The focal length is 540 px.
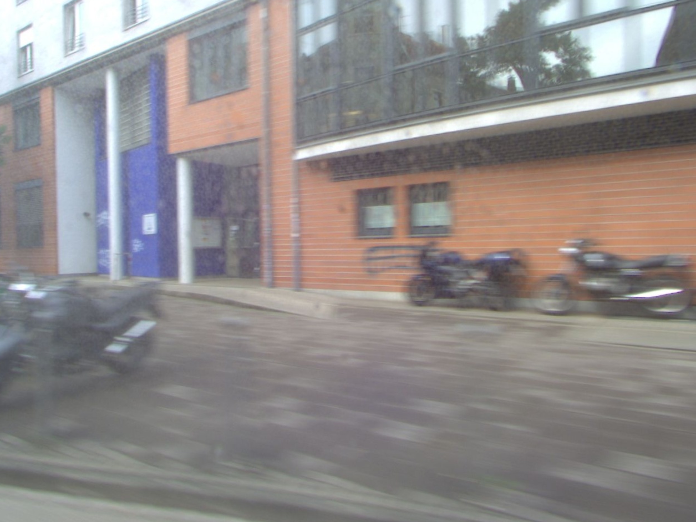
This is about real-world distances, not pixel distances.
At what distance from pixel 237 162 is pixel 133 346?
11.8 m

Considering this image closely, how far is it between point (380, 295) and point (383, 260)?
735 millimetres

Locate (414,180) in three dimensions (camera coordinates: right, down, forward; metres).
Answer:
(1.33, -1.59, 11.23)

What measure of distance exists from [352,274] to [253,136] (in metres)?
4.45

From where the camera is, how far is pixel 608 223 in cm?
934

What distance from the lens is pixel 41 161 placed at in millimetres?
19764

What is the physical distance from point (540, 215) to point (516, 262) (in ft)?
3.38

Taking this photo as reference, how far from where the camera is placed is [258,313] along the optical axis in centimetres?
1023

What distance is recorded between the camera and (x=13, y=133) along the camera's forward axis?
21.0 m

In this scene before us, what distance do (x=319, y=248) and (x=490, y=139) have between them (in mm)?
4400

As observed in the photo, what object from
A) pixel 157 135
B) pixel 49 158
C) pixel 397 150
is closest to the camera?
pixel 397 150

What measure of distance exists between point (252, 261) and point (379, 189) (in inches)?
332

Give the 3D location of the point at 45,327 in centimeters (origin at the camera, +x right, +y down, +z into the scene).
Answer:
(-230, 49, 396)

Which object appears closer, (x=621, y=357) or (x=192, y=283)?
(x=621, y=357)

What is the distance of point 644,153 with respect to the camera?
905 cm

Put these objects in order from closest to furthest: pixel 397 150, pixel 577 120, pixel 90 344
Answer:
pixel 90 344 < pixel 577 120 < pixel 397 150

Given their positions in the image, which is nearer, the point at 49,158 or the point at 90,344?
the point at 90,344

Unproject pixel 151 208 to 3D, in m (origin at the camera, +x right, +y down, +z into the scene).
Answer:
(-6.29, -1.59, 16.85)

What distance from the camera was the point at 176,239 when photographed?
16.9m

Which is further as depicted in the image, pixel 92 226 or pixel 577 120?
pixel 92 226

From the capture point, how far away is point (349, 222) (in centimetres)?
1213

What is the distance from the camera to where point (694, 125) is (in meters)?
8.70

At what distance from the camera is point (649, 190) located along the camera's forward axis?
9.03m
